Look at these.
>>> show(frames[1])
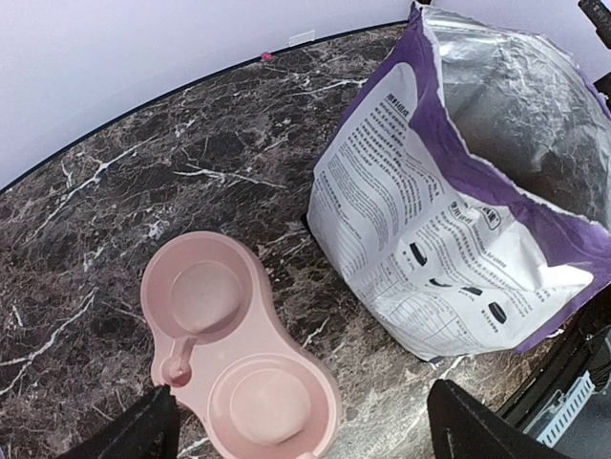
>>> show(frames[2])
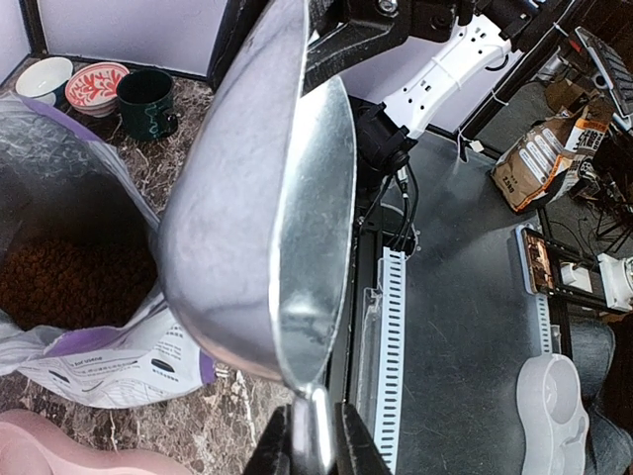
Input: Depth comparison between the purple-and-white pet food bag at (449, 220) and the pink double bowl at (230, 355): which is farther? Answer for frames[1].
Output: The pink double bowl is farther.
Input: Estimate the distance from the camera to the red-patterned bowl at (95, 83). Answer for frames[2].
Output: 47.1 centimeters.
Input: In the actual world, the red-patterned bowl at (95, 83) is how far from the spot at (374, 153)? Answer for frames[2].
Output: About 48.9 centimeters apart.
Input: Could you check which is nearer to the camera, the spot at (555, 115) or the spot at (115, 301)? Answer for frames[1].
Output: That would be the spot at (555, 115).
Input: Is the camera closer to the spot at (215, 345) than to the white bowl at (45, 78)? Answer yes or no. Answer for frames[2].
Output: yes
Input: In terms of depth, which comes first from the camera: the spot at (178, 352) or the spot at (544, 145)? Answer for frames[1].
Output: The spot at (544, 145), by the look of it.
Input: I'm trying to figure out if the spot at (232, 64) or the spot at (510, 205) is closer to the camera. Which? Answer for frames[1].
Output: It looks like the spot at (510, 205) is nearer.
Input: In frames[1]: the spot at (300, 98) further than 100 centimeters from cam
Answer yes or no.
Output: no
